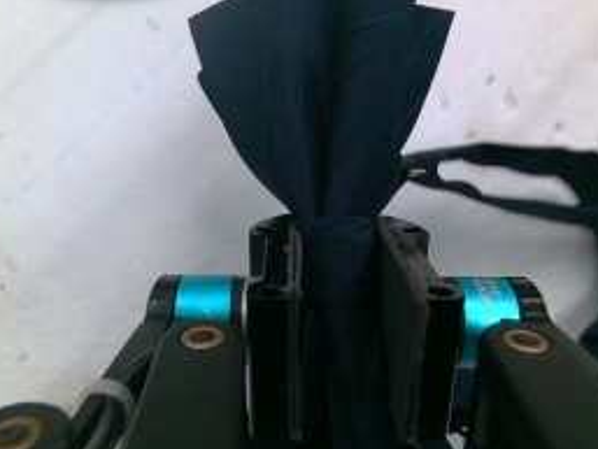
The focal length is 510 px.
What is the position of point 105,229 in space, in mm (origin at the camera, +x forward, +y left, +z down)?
(147, 57, 1)

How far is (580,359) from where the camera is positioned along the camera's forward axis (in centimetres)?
6.9

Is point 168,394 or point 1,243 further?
point 1,243

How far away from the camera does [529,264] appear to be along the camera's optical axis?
0.146 m

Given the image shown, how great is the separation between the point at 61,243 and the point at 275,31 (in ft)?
0.327

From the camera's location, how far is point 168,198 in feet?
0.490

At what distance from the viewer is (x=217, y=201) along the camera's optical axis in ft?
0.490

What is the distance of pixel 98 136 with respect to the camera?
0.154 meters

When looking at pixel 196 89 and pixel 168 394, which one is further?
pixel 196 89

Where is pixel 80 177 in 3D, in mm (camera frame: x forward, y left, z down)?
(151, 66, -14)

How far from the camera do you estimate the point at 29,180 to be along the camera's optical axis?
0.493 ft

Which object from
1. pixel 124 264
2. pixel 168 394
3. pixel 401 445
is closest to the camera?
pixel 168 394

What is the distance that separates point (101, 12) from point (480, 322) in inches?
5.99

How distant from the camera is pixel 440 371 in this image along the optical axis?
0.250 feet

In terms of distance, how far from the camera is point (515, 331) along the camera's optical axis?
2.92 inches

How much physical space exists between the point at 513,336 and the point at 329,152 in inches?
1.50

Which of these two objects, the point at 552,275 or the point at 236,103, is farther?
the point at 552,275

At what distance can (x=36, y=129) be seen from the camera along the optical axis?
15.4 cm

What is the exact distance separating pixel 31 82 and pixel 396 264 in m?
0.137

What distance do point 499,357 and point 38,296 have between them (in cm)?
12.5

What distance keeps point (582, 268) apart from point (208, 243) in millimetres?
108

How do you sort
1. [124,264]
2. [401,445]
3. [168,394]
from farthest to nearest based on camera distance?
1. [124,264]
2. [401,445]
3. [168,394]

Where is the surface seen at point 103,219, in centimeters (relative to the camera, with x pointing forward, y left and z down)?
(14.7, 5.8, -0.1)
